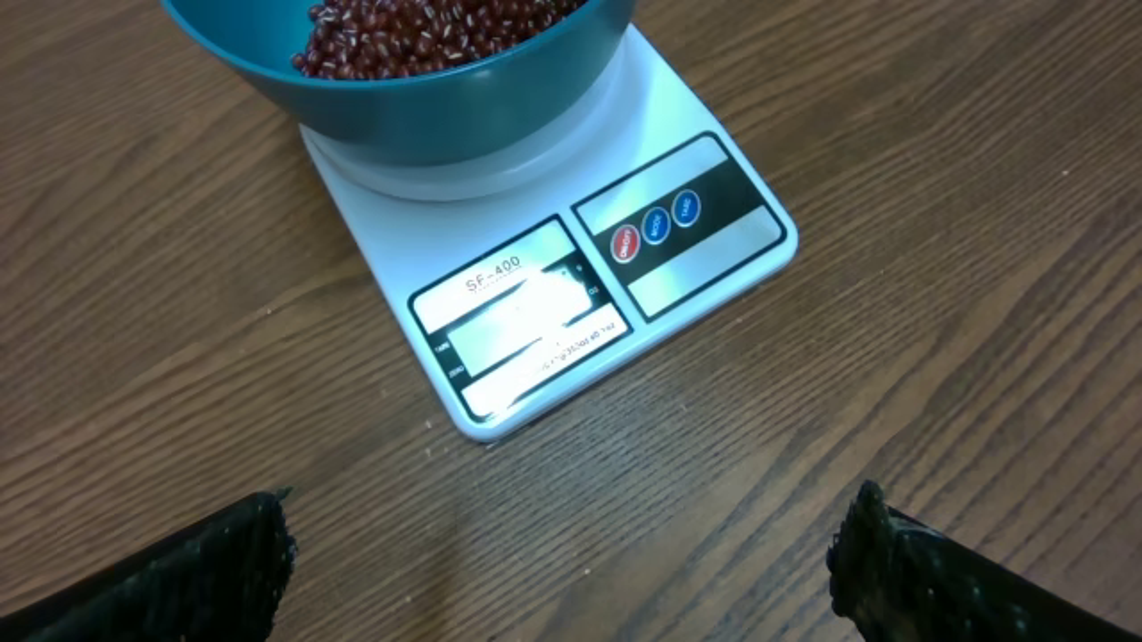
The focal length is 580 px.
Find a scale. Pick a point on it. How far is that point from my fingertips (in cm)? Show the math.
Where the fingertips would meet: at (567, 528), depth: about 9.5 cm
Scale: at (557, 248), depth: about 22.6 cm
Forward = object depth - fingertip depth = 22.6 - 9.5 = 13.1 cm
Right of the fingertips: about -0.5 cm
Down from the fingertips: about -6.3 cm
Straight-line distance = sqrt(forward^2 + right^2 + down^2) = sqrt(13.1^2 + (-0.5)^2 + (-6.3)^2) = 14.5 cm
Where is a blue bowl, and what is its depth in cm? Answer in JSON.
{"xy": [434, 118], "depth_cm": 17.1}
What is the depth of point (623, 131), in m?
0.239
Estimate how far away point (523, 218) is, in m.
0.229
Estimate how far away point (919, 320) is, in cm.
22.7
